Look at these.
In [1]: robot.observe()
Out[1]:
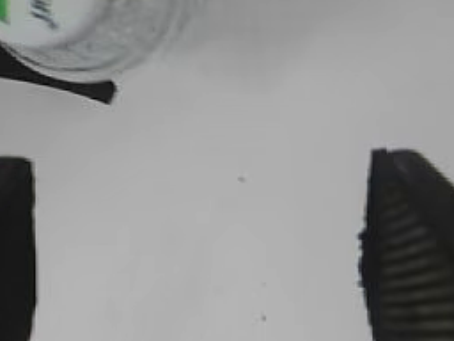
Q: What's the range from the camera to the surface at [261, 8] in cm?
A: 35.0 cm
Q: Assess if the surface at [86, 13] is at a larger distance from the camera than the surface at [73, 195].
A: no
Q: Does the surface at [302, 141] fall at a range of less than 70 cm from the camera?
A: yes
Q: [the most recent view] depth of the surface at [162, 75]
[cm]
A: 35.4 cm
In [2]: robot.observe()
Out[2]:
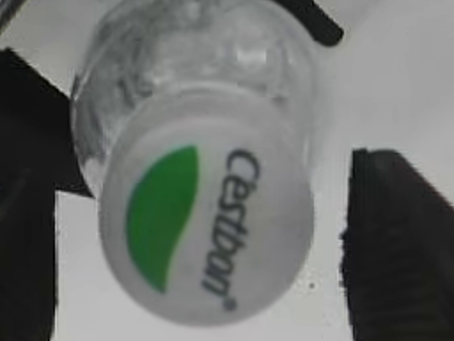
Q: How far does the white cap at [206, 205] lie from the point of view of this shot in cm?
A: 12.2 cm
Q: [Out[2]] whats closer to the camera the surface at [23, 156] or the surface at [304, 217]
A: the surface at [304, 217]
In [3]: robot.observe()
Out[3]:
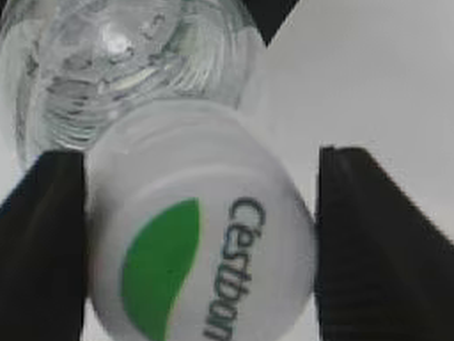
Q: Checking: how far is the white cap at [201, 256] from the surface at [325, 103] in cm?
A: 19.7 cm
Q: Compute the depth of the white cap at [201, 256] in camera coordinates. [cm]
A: 11.3 cm
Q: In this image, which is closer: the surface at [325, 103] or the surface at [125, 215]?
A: the surface at [125, 215]
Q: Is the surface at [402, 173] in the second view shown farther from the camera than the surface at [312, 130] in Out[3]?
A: no
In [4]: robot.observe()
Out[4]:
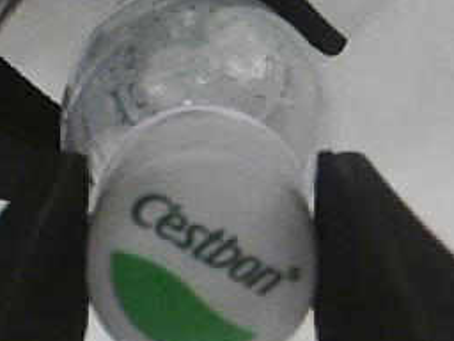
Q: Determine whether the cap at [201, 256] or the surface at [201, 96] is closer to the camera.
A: the cap at [201, 256]
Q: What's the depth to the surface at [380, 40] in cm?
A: 27.9 cm
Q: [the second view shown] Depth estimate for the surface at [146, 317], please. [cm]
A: 31.2 cm
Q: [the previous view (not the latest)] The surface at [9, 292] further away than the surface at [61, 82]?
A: no
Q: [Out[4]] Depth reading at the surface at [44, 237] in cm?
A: 9.6 cm
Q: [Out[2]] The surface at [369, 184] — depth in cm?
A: 10.8 cm
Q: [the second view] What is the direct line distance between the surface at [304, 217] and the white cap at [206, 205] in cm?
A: 1.4 cm
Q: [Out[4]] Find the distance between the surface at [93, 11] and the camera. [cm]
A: 27.6 cm
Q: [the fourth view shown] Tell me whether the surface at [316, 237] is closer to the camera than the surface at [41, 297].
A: no
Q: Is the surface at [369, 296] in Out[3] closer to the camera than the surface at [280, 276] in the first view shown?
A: yes
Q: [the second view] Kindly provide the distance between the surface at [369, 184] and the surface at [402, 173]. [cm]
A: 0.6 cm
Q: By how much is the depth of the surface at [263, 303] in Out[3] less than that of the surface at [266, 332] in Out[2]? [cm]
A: 19.6 cm
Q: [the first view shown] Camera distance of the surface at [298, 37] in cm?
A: 35.2 cm
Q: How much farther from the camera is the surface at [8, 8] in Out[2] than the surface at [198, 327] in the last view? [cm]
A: 9.3 cm
